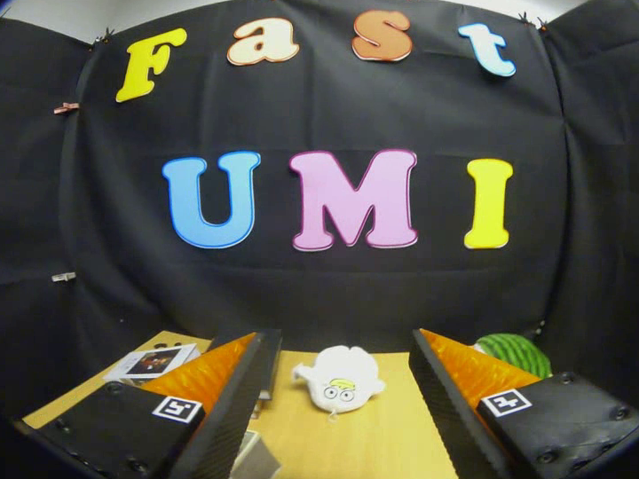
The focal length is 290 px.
The camera sees the spot at pixel (557, 268) at a depth of 0.827 m.
The 3D distance between the spot at pixel (319, 192) and the spot at pixel (371, 223) comes to 0.190 m.
A straight line from the spot at pixel (256, 218) to the spot at pixel (163, 365) would be 0.568 m long.
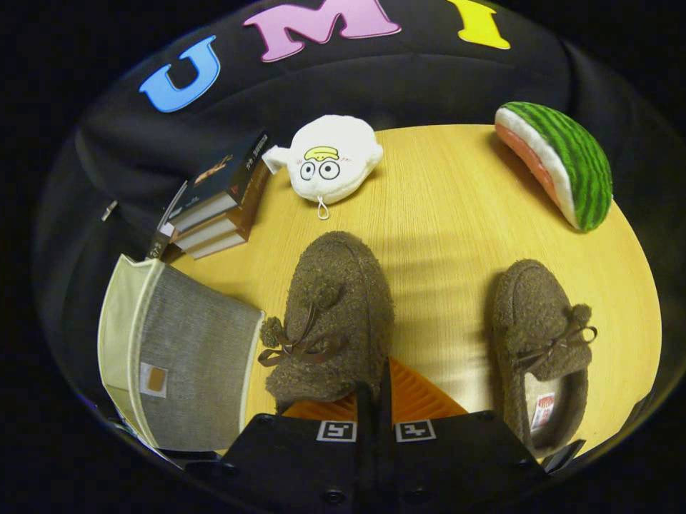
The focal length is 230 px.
The camera sees the spot at pixel (555, 273) at a depth of 0.193 m.
The 3D distance between the spot at pixel (483, 203) and the spot at pixel (566, 263) comes to 0.155 m.
A straight line from the spot at pixel (266, 249) to the spot at pixel (555, 273) would be 0.427 m long.
